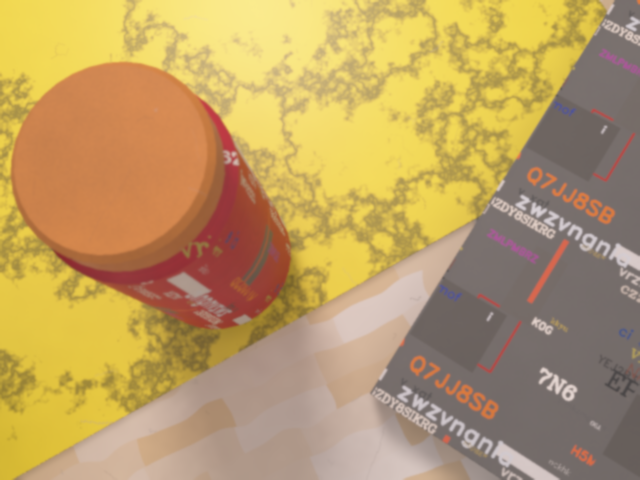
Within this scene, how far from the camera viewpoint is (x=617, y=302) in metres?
0.315

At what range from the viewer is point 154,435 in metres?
0.344

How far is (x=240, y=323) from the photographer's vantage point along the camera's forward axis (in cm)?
34.1

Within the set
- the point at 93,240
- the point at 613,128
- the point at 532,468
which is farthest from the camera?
the point at 613,128

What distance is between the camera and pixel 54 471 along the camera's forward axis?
345mm

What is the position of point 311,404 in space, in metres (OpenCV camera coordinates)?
(-0.003, 0.067, 0.341)

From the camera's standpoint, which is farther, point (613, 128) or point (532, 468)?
point (613, 128)

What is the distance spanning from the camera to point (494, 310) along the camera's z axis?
319 mm

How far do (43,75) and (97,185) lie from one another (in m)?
0.186

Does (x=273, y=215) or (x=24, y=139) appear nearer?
(x=24, y=139)

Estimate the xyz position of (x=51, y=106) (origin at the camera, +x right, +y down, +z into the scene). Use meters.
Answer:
(-0.073, -0.036, 0.228)

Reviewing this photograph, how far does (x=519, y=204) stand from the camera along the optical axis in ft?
1.074

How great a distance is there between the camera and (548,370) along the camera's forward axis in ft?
1.026

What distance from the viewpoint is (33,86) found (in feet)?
1.256

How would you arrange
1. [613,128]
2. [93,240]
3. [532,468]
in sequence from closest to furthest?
[93,240], [532,468], [613,128]

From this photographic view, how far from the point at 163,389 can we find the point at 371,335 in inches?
3.50

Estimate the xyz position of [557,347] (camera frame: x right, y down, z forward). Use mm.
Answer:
(89, 40, 314)

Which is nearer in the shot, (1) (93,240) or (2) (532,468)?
(1) (93,240)

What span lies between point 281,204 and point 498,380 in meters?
0.116

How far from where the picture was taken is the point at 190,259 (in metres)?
0.235

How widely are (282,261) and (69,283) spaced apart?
99 millimetres

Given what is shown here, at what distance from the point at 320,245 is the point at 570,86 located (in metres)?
0.120

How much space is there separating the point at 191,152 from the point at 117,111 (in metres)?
0.024
